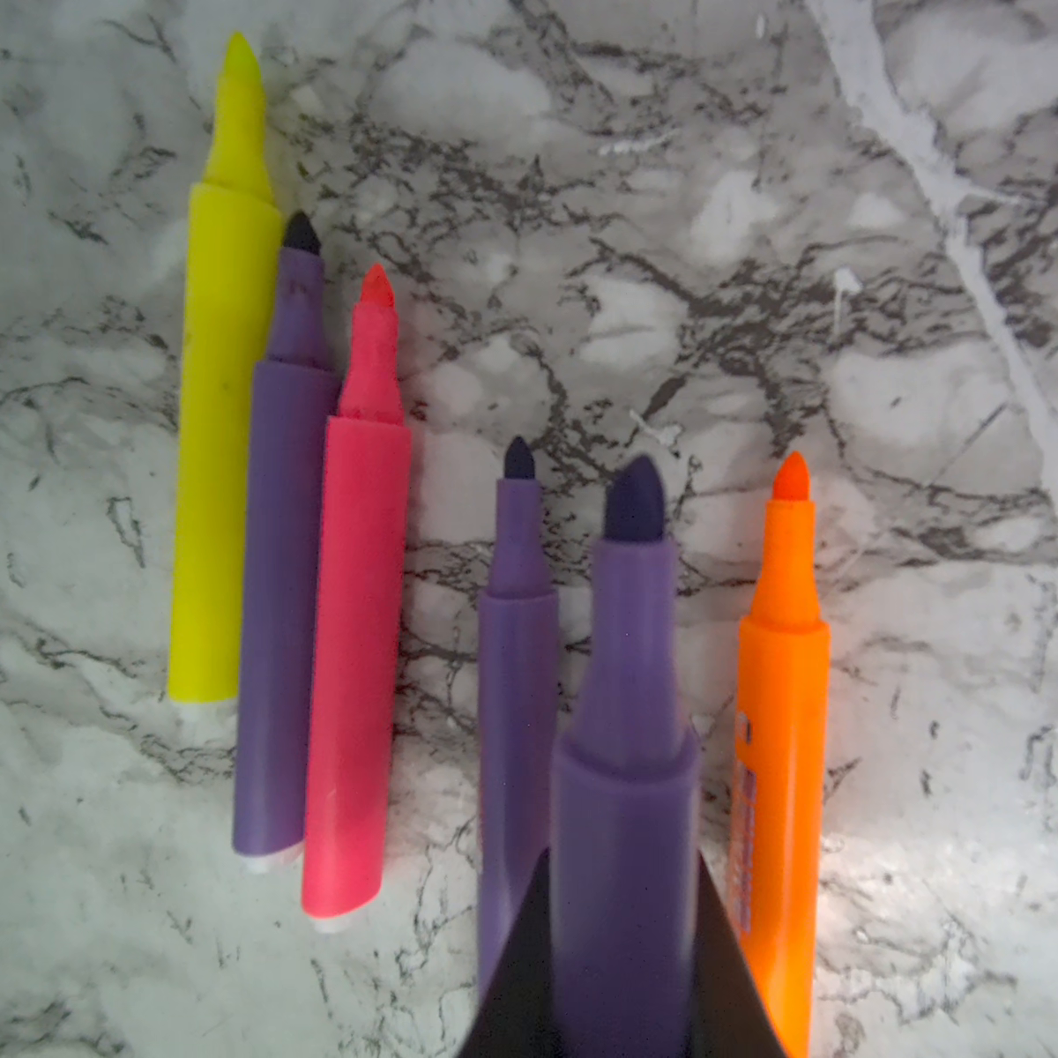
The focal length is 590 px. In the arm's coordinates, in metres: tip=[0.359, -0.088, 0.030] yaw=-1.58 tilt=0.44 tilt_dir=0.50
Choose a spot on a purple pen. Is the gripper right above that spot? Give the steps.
Purple pen: at (624, 953)
Going straight down, the gripper lands at: (638, 799)
Error right in the picture ≈ 0.009 m (measured in the arm's xy plane; from this camera angle, the point appears left of the landing spot)
Error up in the picture ≈ 0.016 m (measured in the arm's xy plane; from this camera angle, the point appears below the landing spot)
Picture right, in the arm's axes = (cos(yaw), sin(yaw)) = (cos(-1.58), sin(-1.58)) = (-0.009, -1.000)
Picture up, in the arm's axes = (-sin(yaw), cos(yaw)) = (1.000, -0.009)
Move = error right × picture right + error up × picture up = 0.009 × (-0.009, -1.000) + 0.016 × (1.000, -0.009) = (0.016, -0.009) m
New position = tip + move = (0.359, -0.088) + (0.016, -0.009) = (0.375, -0.097) m
Length of the move = √(0.016² + (-0.009)²) = 0.018 m
Lined up (within 0.02 m)? 0.018 < 0.02, so yes
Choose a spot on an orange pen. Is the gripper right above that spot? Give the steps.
Orange pen: at (783, 629)
Going straight down, the gripper lands at: (638, 799)
Error right in the picture ≈ 0.026 m
Error up in the picture ≈ 0.036 m
Picture right, in the arm's axes = (cos(yaw), sin(yaw)) = (cos(-1.58), sin(-1.58)) = (-0.009, -1.000)
Picture up, in the arm's axes = (-sin(yaw), cos(yaw)) = (1.000, -0.009)
Move = error right × picture right + error up × picture up = 0.026 × (-0.009, -1.000) + 0.036 × (1.000, -0.009) = (0.036, -0.026) m
New position = tip + move = (0.359, -0.088) + (0.036, -0.026) = (0.395, -0.114) m
Length of the move = √(0.036² + (-0.026)²) = 0.044 m
Lined up (within 0.02 m)? 0.044 ≥ 0.02, so no
